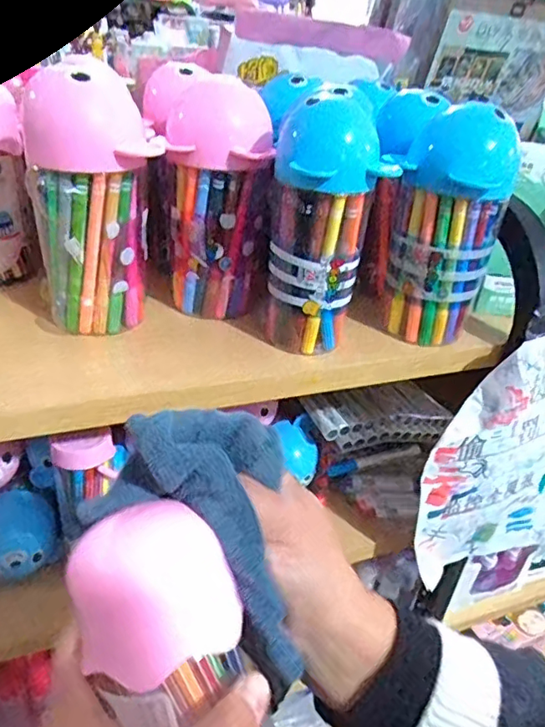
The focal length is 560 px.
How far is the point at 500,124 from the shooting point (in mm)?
432

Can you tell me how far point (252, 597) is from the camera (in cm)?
25.2

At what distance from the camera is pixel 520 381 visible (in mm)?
488

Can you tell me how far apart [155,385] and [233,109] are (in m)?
0.23

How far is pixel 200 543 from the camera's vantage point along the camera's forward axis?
24.4 cm

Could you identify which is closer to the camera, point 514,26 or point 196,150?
point 196,150

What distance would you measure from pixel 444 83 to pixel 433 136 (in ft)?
0.95

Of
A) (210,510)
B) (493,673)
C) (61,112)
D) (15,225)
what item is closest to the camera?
(210,510)

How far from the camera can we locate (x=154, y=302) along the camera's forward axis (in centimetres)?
52.4

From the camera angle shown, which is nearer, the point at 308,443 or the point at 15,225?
the point at 15,225

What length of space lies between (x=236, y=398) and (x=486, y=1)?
1.942 ft

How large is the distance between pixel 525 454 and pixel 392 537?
17.8cm

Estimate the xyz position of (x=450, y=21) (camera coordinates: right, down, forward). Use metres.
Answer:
(0.202, -0.388, 0.633)

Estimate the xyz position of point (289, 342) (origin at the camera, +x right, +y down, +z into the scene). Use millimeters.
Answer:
(15, -19, 485)

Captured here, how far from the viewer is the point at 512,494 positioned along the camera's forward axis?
60.2 cm

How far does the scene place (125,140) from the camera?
0.42m

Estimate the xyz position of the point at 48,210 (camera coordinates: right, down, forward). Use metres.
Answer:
(-0.171, -0.116, 0.425)

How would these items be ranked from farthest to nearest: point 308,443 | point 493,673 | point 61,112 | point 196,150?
point 308,443 → point 196,150 → point 61,112 → point 493,673

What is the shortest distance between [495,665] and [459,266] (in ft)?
0.98

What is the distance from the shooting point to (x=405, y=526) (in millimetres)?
643

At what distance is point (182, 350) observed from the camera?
0.47 metres

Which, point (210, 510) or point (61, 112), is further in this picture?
point (61, 112)

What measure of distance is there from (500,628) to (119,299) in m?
0.86
